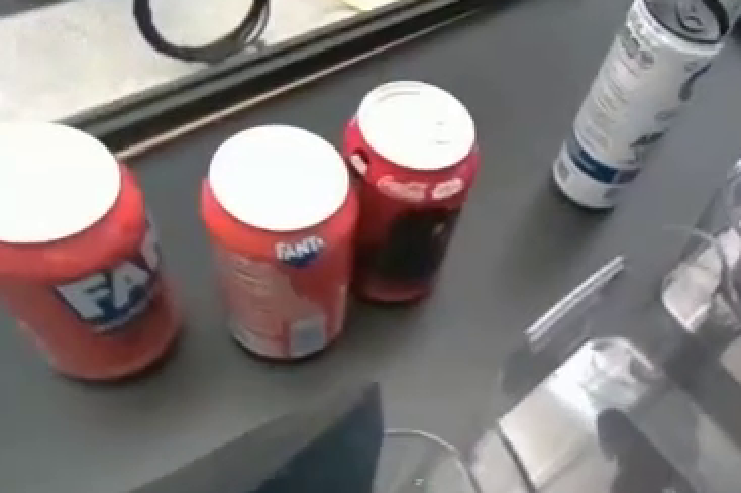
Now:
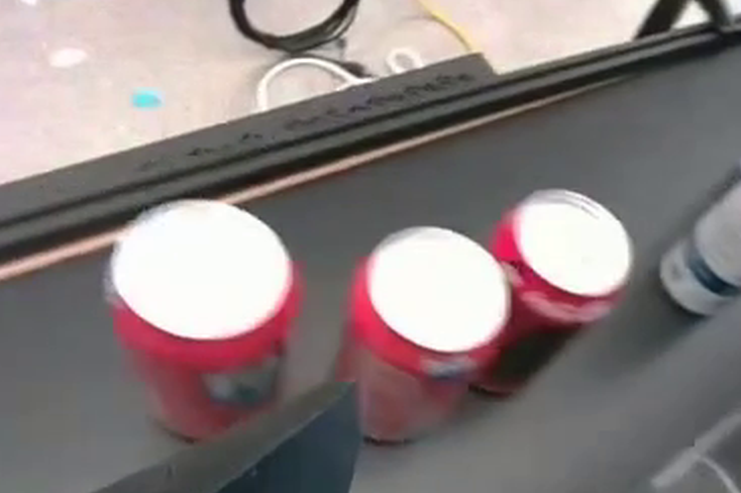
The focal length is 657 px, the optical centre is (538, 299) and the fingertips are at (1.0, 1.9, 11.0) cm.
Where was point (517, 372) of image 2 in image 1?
[407, 274]
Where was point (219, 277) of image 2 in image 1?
[49, 186]
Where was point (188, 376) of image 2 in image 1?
[44, 293]
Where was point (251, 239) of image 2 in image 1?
[80, 149]
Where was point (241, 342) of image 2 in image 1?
[80, 243]
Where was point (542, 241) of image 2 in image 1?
[384, 126]
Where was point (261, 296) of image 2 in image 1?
[96, 198]
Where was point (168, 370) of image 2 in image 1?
[23, 291]
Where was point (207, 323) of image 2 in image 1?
[42, 229]
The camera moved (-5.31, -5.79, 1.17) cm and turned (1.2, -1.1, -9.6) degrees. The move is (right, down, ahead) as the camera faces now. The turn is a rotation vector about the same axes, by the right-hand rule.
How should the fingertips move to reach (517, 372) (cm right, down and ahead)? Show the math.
In image 1: (407, 274)
Lens distortion: small
Without the rotation = (407, 274) rotated by (-1.2, 1.1, 9.6) degrees = (425, 267)
Shift in y = 267 − 372 = -105 px
Pixels from centre = 267 − 299 = -32 px
Depth = (focal length × move down − pixels from centre × move ahead) / shift = (657 × (-5.79) − (-32) × 1.17) / (-105) = (-3804.03 − (-37.44)) / (-105) = -3766.59 / (-105) = 35.9 cm
Right of the camera = (x − centre x) × depth / focal length = (517 − 538) × 35.9 / 657 = -1.1 cm
Down from the camera = (y − centre y) × depth / focal length = (372 − 299) × 35.9 / 657 = 4.0 cm
Offset = (right, down, depth) − fingertips = (-1.1, 4.0, 35.9) − (1.0, 1.9, 11.0) = (-2.1, 2.1, 24.9) cm
Would closing now pinch that exact spot? no
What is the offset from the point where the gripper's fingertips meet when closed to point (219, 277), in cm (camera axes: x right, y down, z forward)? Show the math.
In image 1: (49, 186)
Lens distortion: small
Without the rotation = (49, 186) rotated by (-1.2, 1.1, 9.6) degrees = (94, 124)
Shift in y = 124 − 277 = -153 px
Pixels from centre = 124 − 299 = -175 px
Depth = (focal length × move down − pixels from centre × move ahead) / shift = (657 × (-5.79) − (-175) × 1.17) / (-153) = (-3804.03 − (-204.75)) / (-153) = -3599.28 / (-153) = 23.5 cm
Right of the camera = (x − centre x) × depth / focal length = (219 − 538) × 23.5 / 657 = -11.4 cm
Down from the camera = (y − centre y) × depth / focal length = (277 − 299) × 23.5 / 657 = -0.8 cm
Offset = (right, down, depth) − fingertips = (-11.4, -0.8, 23.5) − (1.0, 1.9, 11.0) = (-12.4, -2.7, 12.5) cm
Would closing now pinch that exact spot? no
